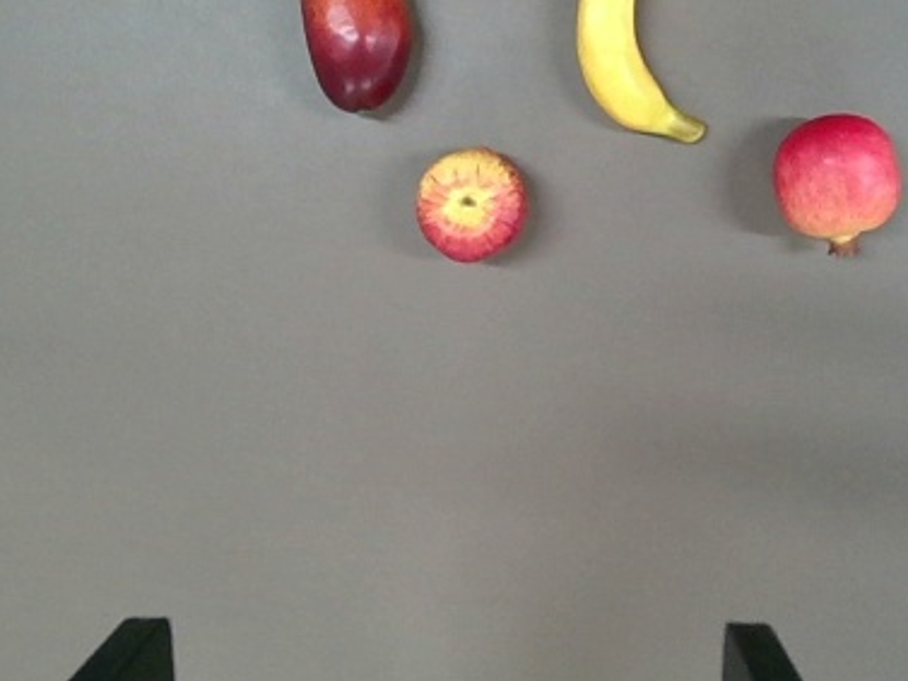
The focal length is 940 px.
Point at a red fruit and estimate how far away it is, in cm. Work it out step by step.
Position in the image: (839, 169)
Endpoints: (791, 224), (883, 133)
Size in the image = sqrt((883 - 791)^2 + (224 - 133)^2) = 129 px
Physical size ≈ 7.5 cm
Distance = focal length * physical size / size in the image = 940 * 7.5 / 129 = 54.7 cm
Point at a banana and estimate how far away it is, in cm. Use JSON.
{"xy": [620, 78], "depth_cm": 58.6}
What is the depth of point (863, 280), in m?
0.631
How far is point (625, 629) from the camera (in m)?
0.693
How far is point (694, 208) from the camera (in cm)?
63.2
